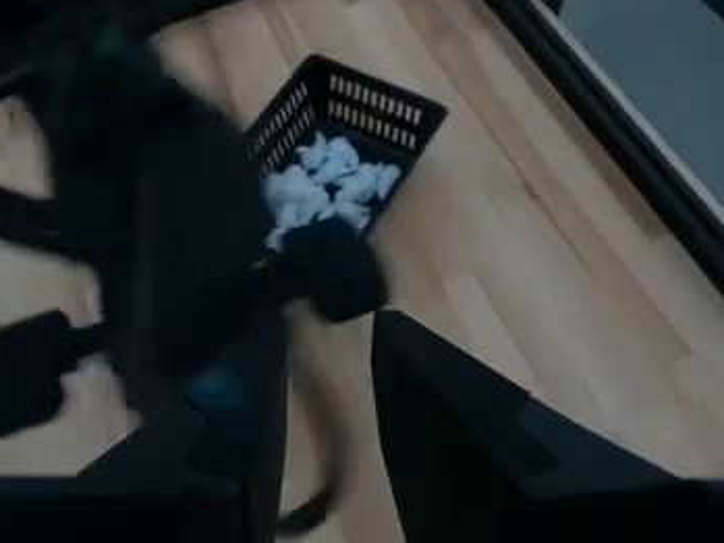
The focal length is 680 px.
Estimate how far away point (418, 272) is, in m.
0.46
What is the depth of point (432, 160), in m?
0.50
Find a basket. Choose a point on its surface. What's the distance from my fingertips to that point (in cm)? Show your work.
Where the fingertips would meet: pixel (331, 336), depth ≈ 10.9 cm
Basket: pixel (335, 102), depth ≈ 51.5 cm
Ahead = object depth - fingertip depth = 51.5 - 10.9 = 40.6 cm
Right of the fingertips ≈ 4.2 cm
Down from the fingertips ≈ -10.9 cm
Distance = sqrt(ahead^2 + right^2 + down^2) = sqrt(40.6^2 + 4.2^2 + (-10.9)^2) = 42.2 cm
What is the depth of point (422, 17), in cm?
58.0
